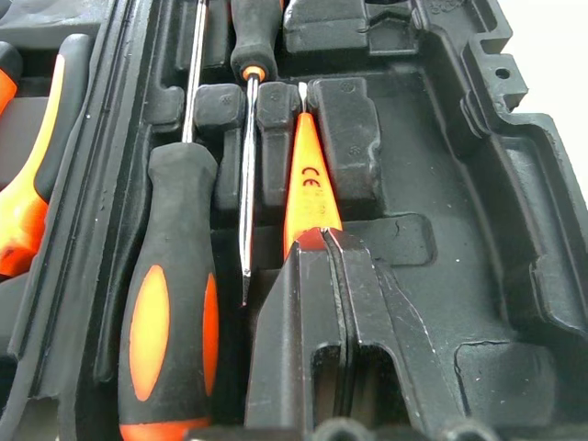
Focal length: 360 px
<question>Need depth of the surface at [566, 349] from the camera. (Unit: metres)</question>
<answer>Relative to the camera, the surface at [566, 349] sits at a depth of 0.096 metres.</answer>
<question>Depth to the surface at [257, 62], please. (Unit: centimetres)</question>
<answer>The distance from the camera to the surface at [257, 62] is 14.4 centimetres.</answer>
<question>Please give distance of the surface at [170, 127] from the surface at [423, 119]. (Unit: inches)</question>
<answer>Straight-line distance, the surface at [170, 127] to the surface at [423, 119]: 3.9 inches.</answer>
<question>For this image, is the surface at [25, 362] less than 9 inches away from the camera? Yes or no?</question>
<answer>yes</answer>
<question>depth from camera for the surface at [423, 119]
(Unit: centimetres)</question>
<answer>Relative to the camera, the surface at [423, 119] sits at a depth of 14.6 centimetres.</answer>
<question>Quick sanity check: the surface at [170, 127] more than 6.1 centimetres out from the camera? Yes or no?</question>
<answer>yes</answer>
